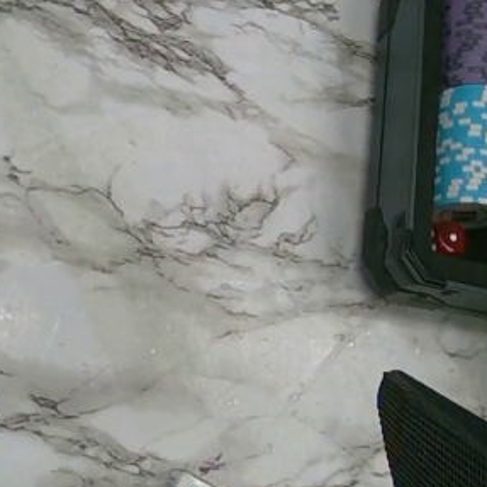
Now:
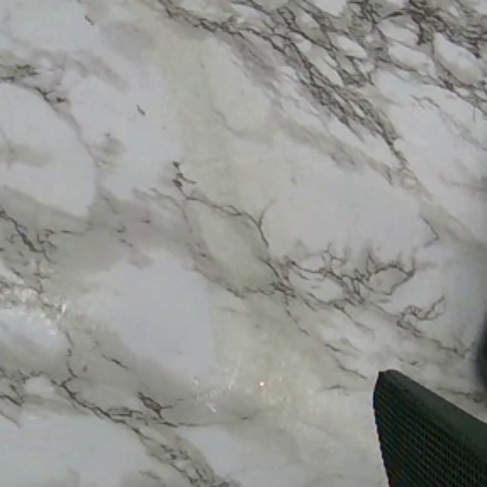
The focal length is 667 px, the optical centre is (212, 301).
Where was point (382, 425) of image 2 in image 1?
on the gripper
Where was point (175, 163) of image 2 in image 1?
[5, 158]
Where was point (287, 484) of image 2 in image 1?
[204, 440]
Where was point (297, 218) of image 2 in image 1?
[146, 178]
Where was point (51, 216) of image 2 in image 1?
out of view
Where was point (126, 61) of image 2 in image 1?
out of view
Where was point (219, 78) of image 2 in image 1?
[28, 59]
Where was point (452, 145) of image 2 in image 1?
[285, 63]
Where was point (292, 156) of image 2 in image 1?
[125, 118]
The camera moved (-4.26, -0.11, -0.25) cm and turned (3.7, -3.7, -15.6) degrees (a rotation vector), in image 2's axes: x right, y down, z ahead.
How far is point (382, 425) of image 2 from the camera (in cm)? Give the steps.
In image 1: it moves with the camera, so can't triangulate
Estimated depth ~ 14.3 cm
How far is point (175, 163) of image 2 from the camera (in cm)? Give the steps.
In image 1: (5, 158)
Lens distortion: small
Without the rotation = (5, 158) rotated by (-3.7, 3.7, 15.6) degrees = (92, 161)
Disparity in x = 92 - 175 = -83 px
Pixels from centre = 92 - 212 = -120 px
Depth = (focal length * move right - pixels from centre * move ahead) / disparity = (667 * (-4.26) - (-120) * (-0.25)) / (-83) = (-2841.42 - 30) / (-83) = -2871.42 / (-83) = 34.6 cm
